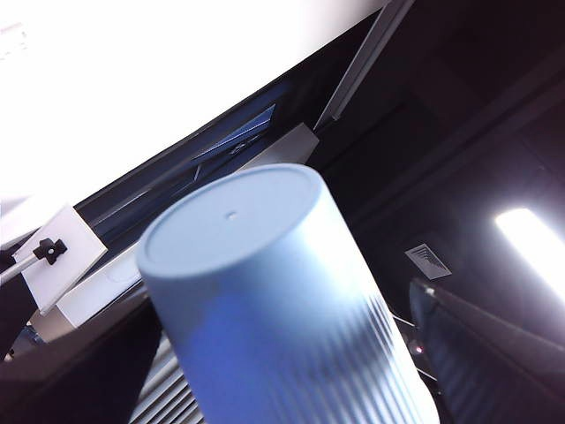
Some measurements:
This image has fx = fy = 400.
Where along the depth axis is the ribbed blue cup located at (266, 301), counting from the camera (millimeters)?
93
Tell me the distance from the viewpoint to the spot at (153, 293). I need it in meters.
0.100
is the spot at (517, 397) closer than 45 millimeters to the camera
No
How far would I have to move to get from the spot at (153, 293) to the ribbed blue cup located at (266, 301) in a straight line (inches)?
1.2
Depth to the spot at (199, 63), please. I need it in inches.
44.5
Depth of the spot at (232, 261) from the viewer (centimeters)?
9.0
